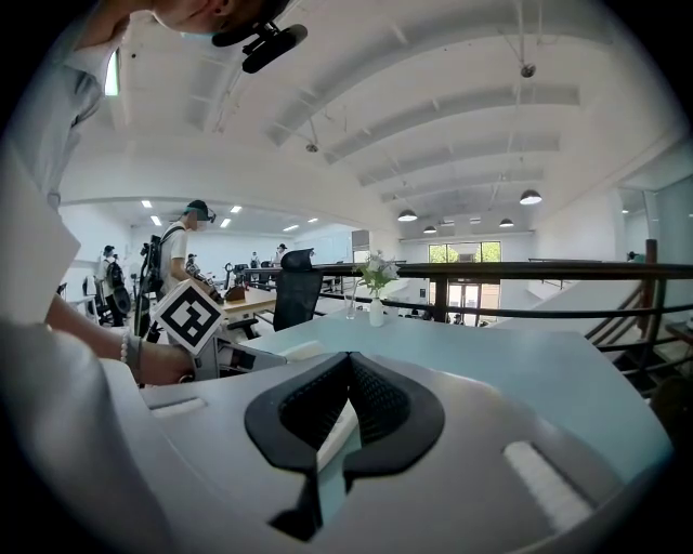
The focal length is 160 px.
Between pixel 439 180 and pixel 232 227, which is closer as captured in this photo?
pixel 439 180

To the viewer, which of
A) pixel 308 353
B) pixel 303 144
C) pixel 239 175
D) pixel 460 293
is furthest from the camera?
pixel 460 293

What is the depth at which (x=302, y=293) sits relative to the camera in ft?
3.656

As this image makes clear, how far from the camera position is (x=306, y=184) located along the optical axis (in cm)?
362.4

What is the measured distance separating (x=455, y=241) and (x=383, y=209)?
3.051 metres

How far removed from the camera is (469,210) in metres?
4.964

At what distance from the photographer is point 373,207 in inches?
211.99

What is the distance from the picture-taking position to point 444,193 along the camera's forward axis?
4.707m

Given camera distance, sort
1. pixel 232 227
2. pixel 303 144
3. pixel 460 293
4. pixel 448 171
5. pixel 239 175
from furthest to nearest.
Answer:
pixel 460 293
pixel 232 227
pixel 448 171
pixel 303 144
pixel 239 175

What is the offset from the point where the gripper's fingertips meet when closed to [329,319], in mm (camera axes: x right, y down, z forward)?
(-89, 184, 708)

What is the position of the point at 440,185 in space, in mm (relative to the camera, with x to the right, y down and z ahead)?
(2882, -2771, 4394)

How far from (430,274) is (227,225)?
6.258m

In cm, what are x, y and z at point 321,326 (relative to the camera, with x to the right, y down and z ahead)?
(-12.8, 24.7, 73.6)

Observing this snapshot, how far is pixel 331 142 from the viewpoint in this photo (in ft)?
10.045

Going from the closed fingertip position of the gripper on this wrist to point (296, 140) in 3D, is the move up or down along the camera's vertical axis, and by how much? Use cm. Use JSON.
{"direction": "up", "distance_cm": 276.6}

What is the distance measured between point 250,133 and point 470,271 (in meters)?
3.883

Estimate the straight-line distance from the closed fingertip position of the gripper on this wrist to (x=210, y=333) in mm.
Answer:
157

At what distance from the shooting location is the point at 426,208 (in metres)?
5.792

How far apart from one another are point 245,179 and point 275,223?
3.078m

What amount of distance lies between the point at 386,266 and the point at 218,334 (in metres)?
0.574

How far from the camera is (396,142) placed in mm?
3110

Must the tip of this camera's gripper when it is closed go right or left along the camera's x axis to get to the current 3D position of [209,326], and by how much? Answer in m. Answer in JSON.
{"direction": "left", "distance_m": 0.154}

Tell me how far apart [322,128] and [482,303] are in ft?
24.597

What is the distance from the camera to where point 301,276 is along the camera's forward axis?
3.784 feet

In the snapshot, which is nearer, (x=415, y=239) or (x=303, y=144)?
(x=303, y=144)

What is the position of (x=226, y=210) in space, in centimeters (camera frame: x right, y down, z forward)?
(-396.9, -205.9, 442.4)

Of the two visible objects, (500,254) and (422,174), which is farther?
(500,254)
